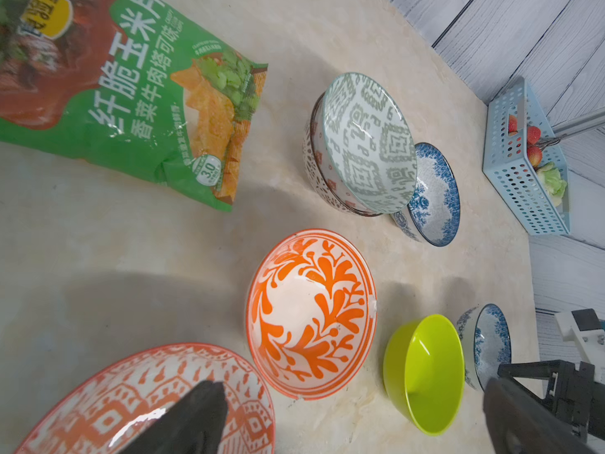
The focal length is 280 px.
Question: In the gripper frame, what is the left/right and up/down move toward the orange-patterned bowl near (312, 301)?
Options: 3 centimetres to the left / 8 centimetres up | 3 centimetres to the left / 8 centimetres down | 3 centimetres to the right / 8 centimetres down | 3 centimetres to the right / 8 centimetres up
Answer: 3 centimetres to the left / 8 centimetres down

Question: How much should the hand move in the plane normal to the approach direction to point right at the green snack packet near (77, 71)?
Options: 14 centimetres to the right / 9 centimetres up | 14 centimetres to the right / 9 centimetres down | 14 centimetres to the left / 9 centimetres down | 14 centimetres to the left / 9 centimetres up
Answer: 14 centimetres to the left / 9 centimetres up

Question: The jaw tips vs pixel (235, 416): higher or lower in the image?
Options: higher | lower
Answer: higher

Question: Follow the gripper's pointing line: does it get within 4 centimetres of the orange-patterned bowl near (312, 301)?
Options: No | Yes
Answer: No

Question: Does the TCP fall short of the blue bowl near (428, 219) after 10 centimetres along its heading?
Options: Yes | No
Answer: Yes

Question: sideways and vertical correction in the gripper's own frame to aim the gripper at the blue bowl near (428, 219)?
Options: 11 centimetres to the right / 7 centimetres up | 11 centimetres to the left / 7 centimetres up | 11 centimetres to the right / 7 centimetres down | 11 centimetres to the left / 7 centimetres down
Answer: 11 centimetres to the right / 7 centimetres down

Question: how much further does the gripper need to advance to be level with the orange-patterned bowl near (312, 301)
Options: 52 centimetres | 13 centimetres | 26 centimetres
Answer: 13 centimetres

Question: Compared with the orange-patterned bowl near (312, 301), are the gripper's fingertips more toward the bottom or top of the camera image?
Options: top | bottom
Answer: bottom

